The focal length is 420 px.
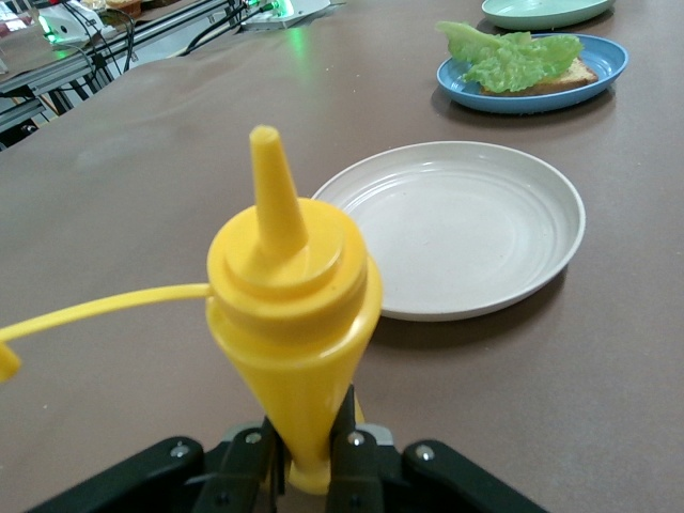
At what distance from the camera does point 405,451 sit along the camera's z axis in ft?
0.364

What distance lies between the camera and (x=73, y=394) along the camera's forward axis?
0.270 m

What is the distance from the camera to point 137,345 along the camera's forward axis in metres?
0.293

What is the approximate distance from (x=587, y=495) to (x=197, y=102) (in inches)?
27.60

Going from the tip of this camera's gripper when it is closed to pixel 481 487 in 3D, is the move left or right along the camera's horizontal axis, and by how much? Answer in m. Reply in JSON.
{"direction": "right", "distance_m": 0.043}

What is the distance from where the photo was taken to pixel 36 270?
1.282ft

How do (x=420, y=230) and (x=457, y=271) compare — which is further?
(x=420, y=230)

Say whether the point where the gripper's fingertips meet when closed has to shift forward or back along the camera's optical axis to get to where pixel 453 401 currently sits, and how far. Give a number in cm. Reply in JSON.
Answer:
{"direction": "forward", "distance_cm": 5.4}

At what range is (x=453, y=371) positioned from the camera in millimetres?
231

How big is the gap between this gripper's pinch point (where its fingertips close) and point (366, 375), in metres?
0.080

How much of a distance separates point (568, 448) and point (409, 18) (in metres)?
0.831

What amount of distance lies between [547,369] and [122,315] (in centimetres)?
29.9

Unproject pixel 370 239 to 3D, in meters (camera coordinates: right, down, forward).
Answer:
(0.020, -0.014, 0.320)

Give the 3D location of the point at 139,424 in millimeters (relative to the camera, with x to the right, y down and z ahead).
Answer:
(-122, 99, 244)

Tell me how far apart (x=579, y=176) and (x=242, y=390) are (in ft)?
1.013

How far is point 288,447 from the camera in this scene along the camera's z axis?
131 millimetres

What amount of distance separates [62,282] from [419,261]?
317 mm

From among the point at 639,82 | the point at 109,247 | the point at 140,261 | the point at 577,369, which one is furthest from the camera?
the point at 639,82

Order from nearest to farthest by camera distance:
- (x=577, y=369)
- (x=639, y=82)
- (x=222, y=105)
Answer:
(x=577, y=369) < (x=639, y=82) < (x=222, y=105)

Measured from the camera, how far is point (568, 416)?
0.201m

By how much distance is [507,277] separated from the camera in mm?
262

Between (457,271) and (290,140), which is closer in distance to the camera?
(457,271)

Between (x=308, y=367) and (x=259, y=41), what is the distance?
97.7 centimetres

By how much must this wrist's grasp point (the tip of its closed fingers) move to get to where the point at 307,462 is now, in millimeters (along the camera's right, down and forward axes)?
(-2, 9, -25)

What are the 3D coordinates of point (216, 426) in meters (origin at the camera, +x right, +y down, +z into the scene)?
(-0.073, 0.096, 0.233)

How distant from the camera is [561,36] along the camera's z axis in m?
0.433

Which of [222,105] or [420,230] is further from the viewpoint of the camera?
[222,105]
